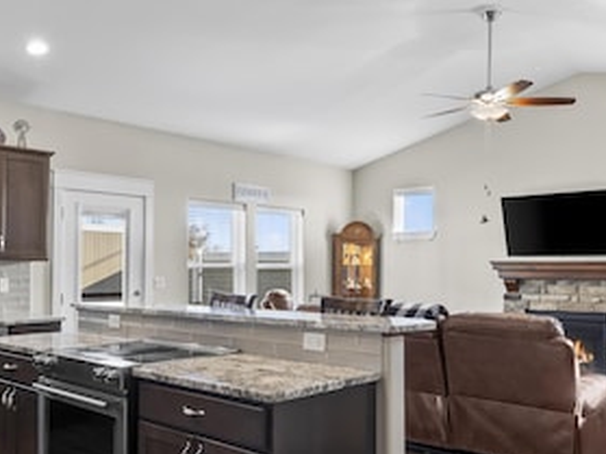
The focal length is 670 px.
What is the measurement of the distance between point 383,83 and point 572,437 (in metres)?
3.98

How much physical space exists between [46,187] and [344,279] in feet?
14.9

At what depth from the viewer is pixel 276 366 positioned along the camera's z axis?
2787mm

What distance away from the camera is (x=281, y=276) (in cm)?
860

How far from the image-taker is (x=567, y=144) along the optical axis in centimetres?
762

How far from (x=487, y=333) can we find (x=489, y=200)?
4.22 meters

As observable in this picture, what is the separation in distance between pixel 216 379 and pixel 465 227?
6382 millimetres

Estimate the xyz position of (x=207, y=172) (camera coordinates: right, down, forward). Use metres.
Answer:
(-1.09, -0.59, 7.49)

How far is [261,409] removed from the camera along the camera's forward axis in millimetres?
2193

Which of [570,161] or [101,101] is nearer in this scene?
[101,101]

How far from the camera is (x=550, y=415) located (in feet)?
13.5

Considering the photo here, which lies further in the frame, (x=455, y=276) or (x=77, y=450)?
(x=455, y=276)

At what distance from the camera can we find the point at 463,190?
27.6 feet

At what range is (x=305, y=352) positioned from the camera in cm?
289

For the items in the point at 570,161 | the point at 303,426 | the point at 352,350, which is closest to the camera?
the point at 303,426

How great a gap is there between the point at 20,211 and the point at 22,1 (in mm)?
1742

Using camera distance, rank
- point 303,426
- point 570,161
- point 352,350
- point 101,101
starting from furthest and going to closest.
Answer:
point 570,161 > point 101,101 > point 352,350 > point 303,426

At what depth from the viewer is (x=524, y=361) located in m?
4.12

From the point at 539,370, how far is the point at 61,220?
416 centimetres

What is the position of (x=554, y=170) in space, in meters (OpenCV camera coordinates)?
(2.79, -0.60, 7.71)

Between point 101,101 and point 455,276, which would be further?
point 455,276

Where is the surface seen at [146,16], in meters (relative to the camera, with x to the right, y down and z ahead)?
(-1.12, -1.48, 4.77)

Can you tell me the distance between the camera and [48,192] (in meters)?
5.74
